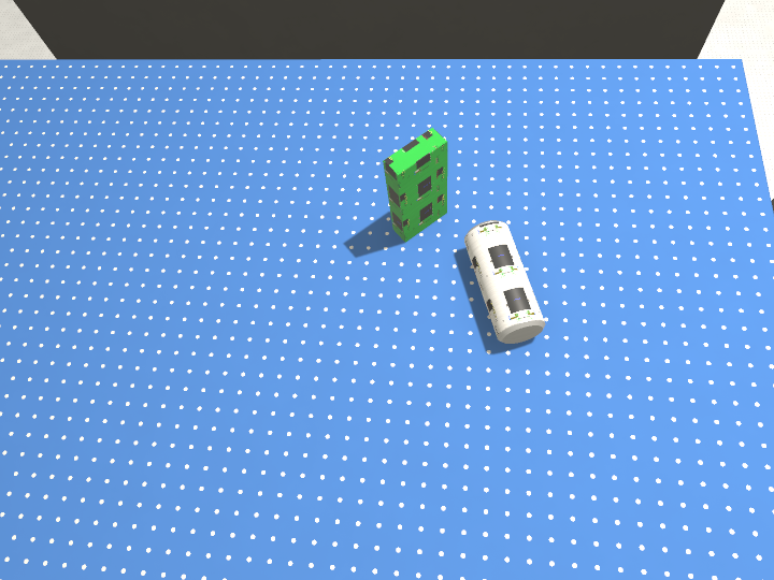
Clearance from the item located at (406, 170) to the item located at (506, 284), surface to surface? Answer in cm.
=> Approximately 5.2 cm.
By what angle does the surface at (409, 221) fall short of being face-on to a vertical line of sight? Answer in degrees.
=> Approximately 90°.
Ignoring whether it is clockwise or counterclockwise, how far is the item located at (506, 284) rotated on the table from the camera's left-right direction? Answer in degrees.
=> Approximately 77°.
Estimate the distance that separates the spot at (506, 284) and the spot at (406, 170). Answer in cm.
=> Approximately 16.1 cm.
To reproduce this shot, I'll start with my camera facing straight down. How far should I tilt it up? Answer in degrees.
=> Approximately 26°.
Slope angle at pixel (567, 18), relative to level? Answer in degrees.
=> Approximately 90°.
